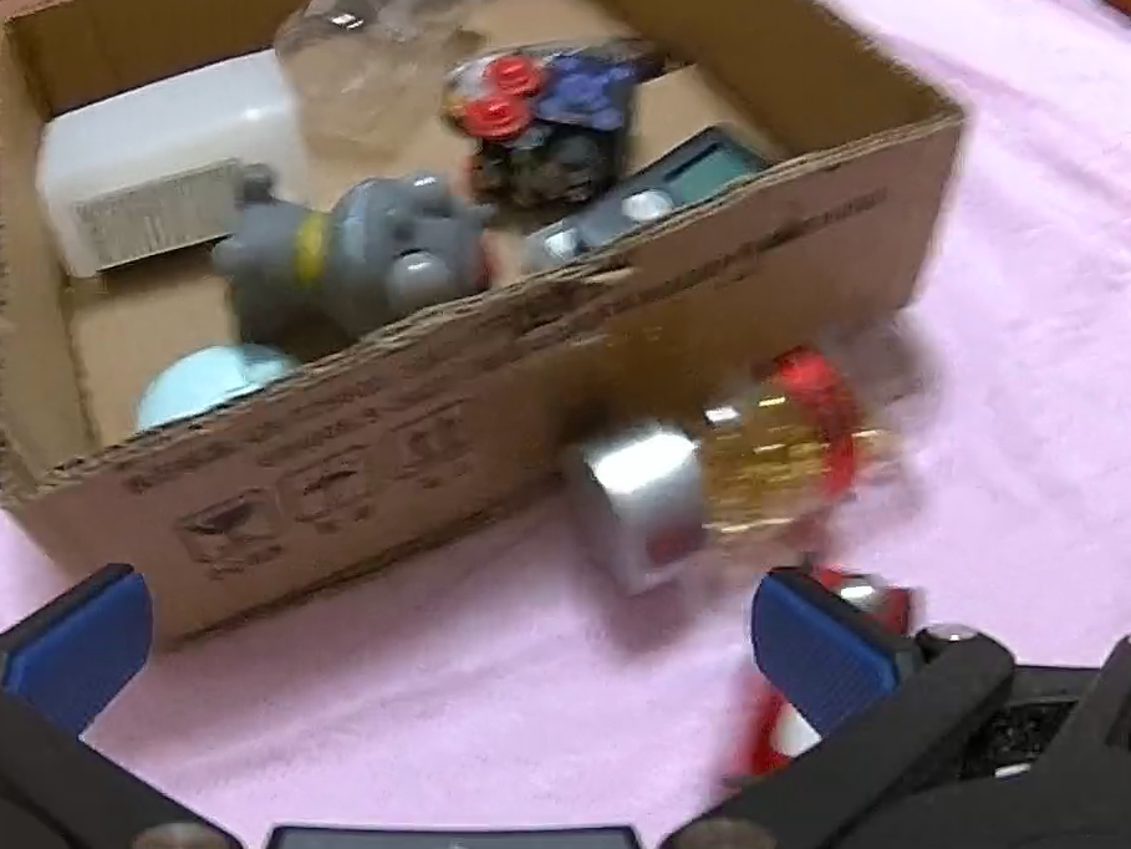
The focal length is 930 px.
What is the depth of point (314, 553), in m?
0.210
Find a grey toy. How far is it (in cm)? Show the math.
Pixel: (390, 252)
Endpoints: (213, 253), (487, 266)
Size in the image = sqrt((487 - 213)^2 + (266 - 253)^2) = 274 px
True size: about 7.2 cm
Depth = focal length * true size / size in the image = 930 * 7.2 / 274 = 24.4 cm
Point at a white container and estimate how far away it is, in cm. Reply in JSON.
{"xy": [141, 172], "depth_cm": 25.8}
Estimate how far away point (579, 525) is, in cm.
23.1
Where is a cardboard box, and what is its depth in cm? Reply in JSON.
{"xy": [397, 442], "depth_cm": 19.5}
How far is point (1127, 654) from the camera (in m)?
0.079
